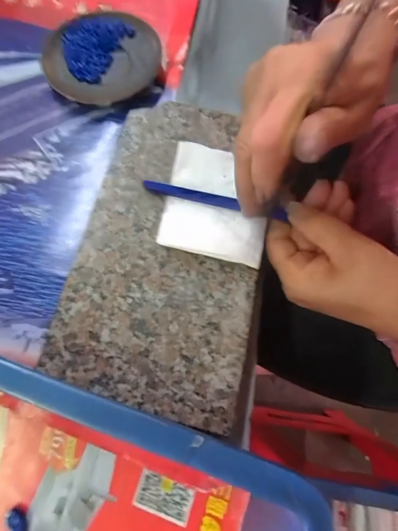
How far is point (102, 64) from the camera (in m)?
0.305
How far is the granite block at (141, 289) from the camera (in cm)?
24.9
